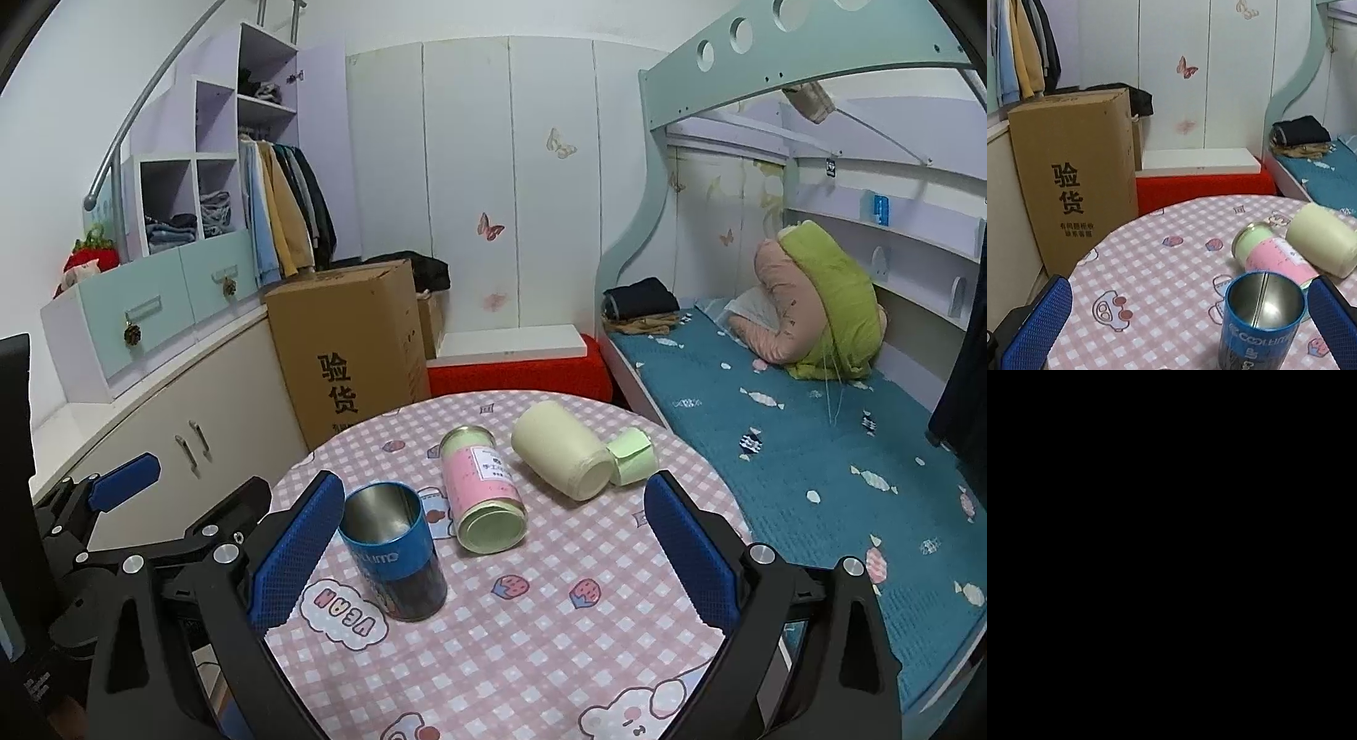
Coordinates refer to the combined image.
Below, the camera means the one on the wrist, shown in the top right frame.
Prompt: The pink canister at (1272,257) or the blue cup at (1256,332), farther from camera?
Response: The pink canister

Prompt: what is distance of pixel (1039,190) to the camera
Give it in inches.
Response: 44.4 inches

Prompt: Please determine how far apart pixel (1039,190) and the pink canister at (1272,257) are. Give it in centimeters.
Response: 104.0 centimeters

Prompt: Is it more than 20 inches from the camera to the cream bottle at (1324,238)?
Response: No

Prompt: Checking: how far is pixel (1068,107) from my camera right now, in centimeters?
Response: 97.4 centimeters

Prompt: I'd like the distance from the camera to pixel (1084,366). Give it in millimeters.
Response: 266 millimeters

